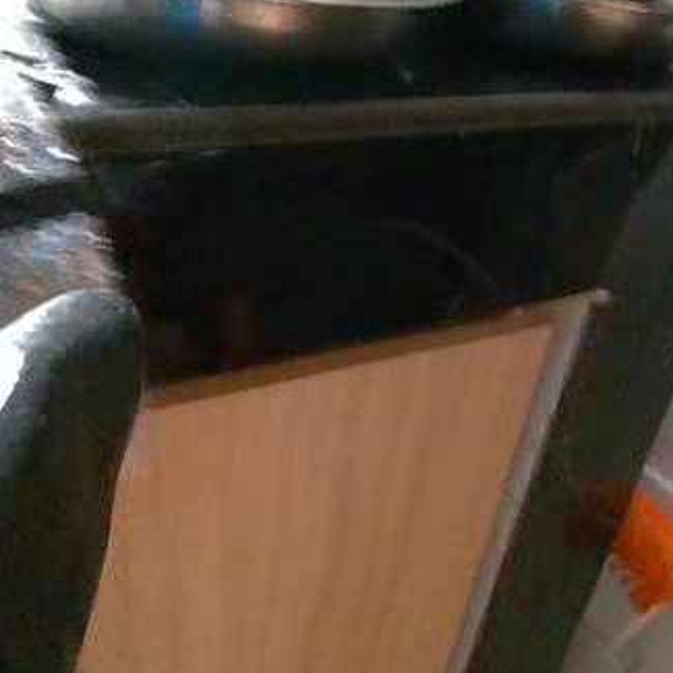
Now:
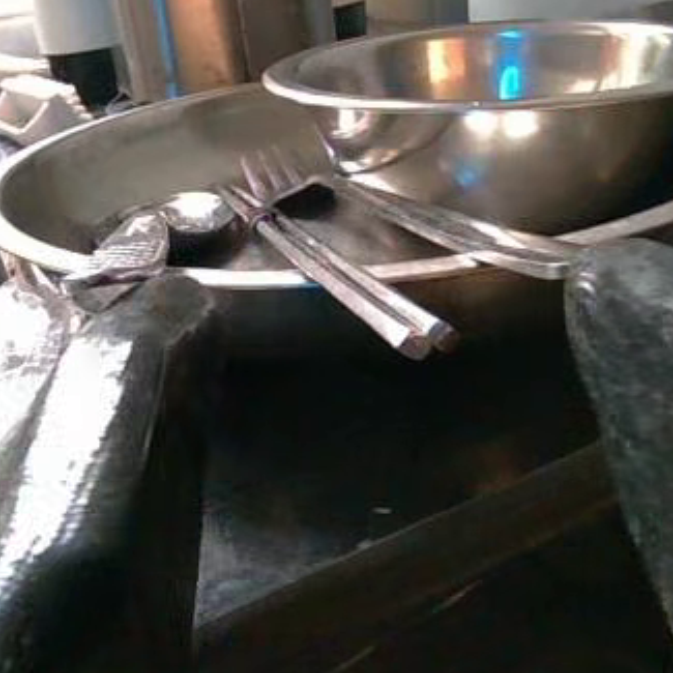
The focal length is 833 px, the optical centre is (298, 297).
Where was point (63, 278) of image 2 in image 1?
out of view
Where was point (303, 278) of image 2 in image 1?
out of view
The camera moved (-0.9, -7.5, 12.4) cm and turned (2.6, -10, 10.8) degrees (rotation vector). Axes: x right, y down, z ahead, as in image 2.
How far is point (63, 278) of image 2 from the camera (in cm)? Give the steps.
Same point in image 1: out of view, so can't triangulate
Estimated depth ≈ 15.9 cm
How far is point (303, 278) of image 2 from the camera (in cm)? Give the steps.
Same point in image 1: out of view, so can't triangulate
Estimated depth ≈ 13.6 cm
